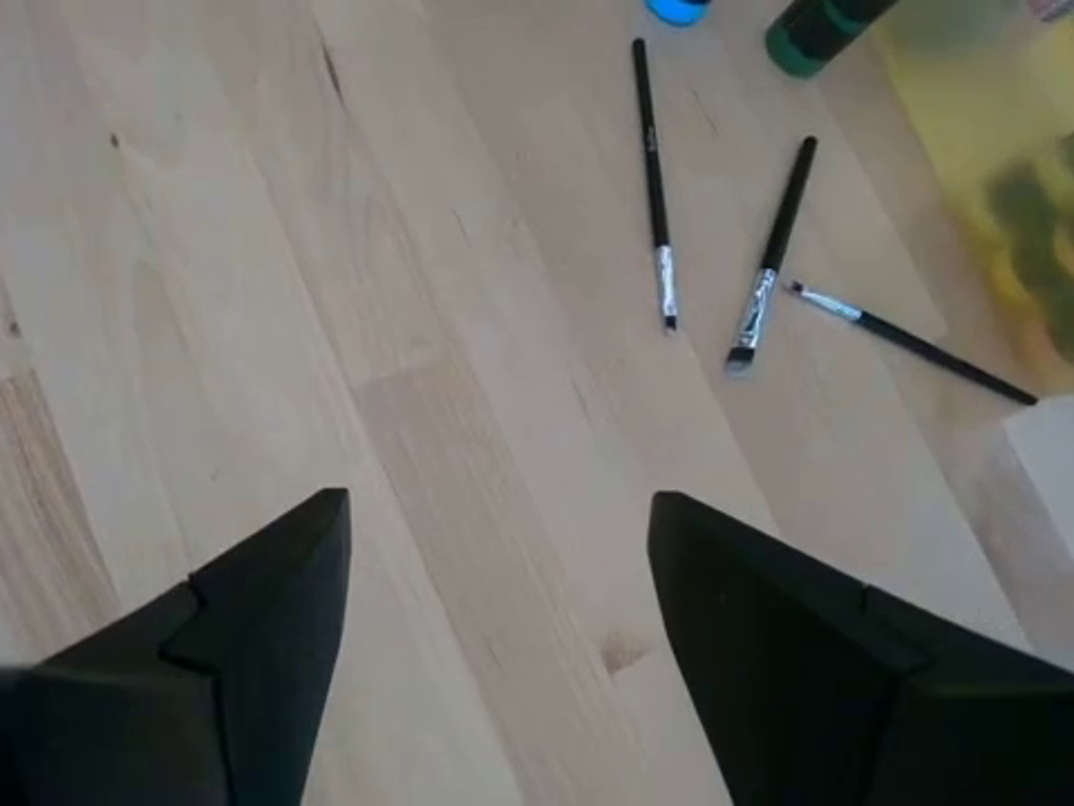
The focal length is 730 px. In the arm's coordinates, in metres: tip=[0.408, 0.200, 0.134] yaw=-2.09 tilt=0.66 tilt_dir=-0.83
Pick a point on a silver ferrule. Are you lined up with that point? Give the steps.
Silver ferrule: pixel (759, 303)
Where the gripper would land if lowered vertically: (371, 563)
Error right in the picture: about 0.167 m
Error up in the picture: about 0.111 m
Picture right, in the arm's axes = (cos(yaw), sin(yaw)) = (cos(-2.09), sin(-2.09)) = (-0.496, -0.868)
Picture up, in the arm's axes = (-sin(yaw), cos(yaw)) = (0.868, -0.496)
Move = error right * picture right + error up * picture up = 0.167 * (-0.496, -0.868) + 0.111 * (0.868, -0.496) = (0.014, -0.200) m
Target = tip + move = (0.408, 0.200) + (0.014, -0.200) = (0.422, 0.000) m
Length of the move = sqrt(0.014^2 + (-0.200)^2) = 0.200 m
Lined up (within 0.02 m)? 0.200 >= 0.02, so no
